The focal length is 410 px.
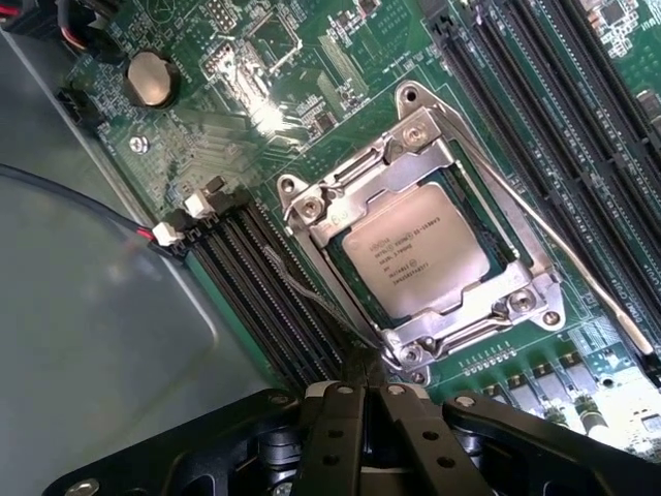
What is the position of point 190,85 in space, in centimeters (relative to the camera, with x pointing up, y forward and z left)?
(6.7, 16.2, 5.6)

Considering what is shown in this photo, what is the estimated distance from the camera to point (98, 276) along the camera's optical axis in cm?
14.8

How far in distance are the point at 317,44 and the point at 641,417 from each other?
0.181 m

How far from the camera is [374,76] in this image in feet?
0.467

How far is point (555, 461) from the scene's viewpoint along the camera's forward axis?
0.081 meters

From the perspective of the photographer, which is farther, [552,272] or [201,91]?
[201,91]

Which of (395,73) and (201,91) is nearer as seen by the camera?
(395,73)

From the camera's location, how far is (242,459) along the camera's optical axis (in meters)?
0.095

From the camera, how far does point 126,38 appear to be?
164 mm

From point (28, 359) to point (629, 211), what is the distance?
0.188 m

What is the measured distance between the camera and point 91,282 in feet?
0.471

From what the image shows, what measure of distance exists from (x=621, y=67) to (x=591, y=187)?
36 mm

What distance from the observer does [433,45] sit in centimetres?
13.4

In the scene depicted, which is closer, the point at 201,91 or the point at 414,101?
the point at 414,101

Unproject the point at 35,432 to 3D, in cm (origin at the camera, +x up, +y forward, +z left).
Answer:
(-4.8, 10.7, 7.8)

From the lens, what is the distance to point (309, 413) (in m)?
0.108

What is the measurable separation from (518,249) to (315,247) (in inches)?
2.93
